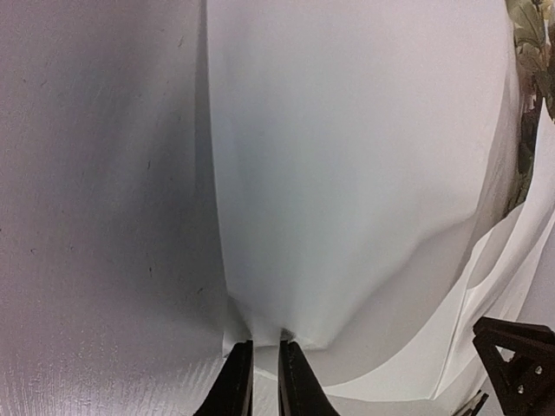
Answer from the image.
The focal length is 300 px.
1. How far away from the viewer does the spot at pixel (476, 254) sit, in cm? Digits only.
20.0
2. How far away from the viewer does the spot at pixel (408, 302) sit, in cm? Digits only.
15.2
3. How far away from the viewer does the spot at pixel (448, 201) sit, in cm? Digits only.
15.4
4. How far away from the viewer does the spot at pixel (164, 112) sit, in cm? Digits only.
7.2
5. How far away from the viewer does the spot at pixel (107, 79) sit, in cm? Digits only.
6.2
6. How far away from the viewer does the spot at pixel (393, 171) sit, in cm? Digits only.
12.0
